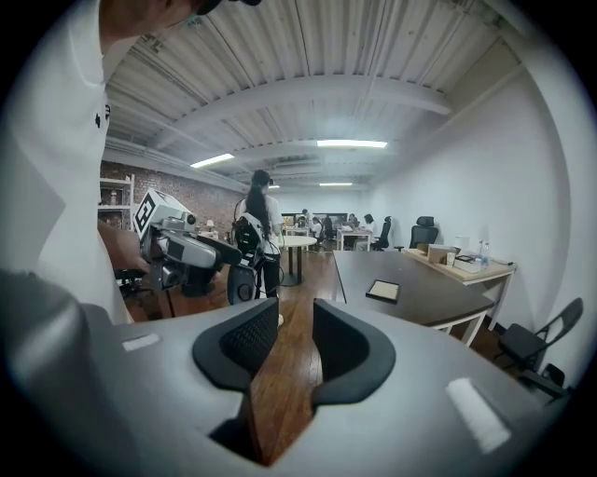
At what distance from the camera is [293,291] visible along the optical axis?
1.96m

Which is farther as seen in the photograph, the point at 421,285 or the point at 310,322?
the point at 310,322

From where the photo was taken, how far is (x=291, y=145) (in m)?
2.66

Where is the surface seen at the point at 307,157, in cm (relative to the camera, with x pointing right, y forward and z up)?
(20.9, 345.4, 201.5)

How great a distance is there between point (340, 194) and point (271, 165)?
2563 mm

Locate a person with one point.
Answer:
(274, 213)

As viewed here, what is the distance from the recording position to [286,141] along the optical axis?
8.776ft

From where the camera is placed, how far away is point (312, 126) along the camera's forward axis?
2.17 meters

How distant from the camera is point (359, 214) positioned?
4856mm

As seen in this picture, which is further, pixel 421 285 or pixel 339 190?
pixel 339 190

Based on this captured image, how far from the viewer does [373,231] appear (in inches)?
118.58

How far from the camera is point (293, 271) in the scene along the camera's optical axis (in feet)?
8.45

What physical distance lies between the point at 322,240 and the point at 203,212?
359.0 cm

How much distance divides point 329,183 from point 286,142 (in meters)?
2.30

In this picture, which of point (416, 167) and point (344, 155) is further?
point (344, 155)

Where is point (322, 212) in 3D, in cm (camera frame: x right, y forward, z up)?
(81.8, 499.2, 77.7)

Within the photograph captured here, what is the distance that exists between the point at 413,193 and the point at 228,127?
11.857 feet

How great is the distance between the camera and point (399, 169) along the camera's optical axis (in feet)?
8.37
